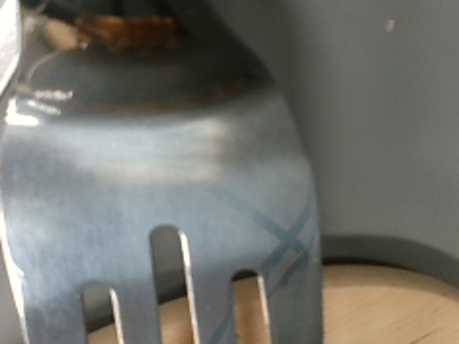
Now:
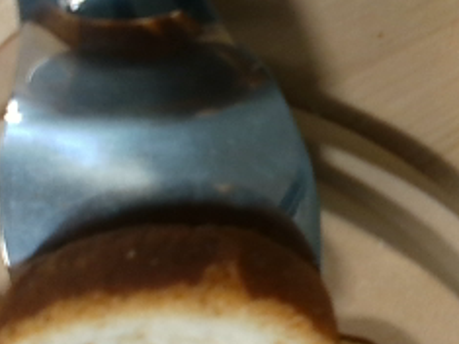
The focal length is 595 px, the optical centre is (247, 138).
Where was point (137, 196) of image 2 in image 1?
moved
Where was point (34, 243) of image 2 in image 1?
moved
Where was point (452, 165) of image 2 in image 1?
out of view
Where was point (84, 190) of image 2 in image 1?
moved
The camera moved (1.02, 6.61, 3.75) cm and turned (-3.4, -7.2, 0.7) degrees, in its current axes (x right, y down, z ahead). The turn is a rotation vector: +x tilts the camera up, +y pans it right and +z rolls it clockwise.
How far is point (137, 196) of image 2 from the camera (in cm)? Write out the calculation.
Same point in image 1: it moved, so can't triangulate
Depth ≈ 7.3 cm
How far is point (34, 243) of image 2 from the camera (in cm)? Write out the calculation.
Same point in image 1: it moved, so can't triangulate
Depth ≈ 7.4 cm
